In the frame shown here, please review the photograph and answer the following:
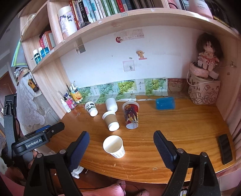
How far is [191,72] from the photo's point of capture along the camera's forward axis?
0.413m

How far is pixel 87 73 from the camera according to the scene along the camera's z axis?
65.1 centimetres

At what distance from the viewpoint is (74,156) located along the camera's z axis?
68 mm

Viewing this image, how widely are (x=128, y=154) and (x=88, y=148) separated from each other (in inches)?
7.74

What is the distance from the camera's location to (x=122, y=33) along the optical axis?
1.338 ft

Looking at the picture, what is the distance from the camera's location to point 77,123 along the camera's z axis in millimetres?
562

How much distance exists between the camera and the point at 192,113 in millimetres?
395

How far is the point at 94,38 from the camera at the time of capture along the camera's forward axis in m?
0.425

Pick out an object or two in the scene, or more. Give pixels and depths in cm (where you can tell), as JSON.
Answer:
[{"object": "basket", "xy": [203, 89]}, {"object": "brown-sleeved cup", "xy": [110, 120], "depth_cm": 43.2}, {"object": "panda cup", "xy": [91, 109], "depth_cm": 54.9}, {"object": "phone", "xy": [225, 148]}, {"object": "blue case", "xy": [165, 103], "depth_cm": 44.5}, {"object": "colourful printed cup", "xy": [131, 115], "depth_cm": 41.6}]

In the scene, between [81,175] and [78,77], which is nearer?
[78,77]

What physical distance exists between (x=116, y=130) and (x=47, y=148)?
1.935ft

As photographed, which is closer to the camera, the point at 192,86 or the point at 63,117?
the point at 192,86

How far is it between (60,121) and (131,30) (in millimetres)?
807

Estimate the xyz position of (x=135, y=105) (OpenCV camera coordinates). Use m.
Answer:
(0.069, -0.008, 0.456)

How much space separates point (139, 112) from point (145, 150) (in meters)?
0.228

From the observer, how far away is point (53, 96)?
0.576 metres

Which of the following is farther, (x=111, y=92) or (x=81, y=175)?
(x=81, y=175)

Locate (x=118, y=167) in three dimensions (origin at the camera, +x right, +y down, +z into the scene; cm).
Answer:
(-1.4, 23.5, 30.4)
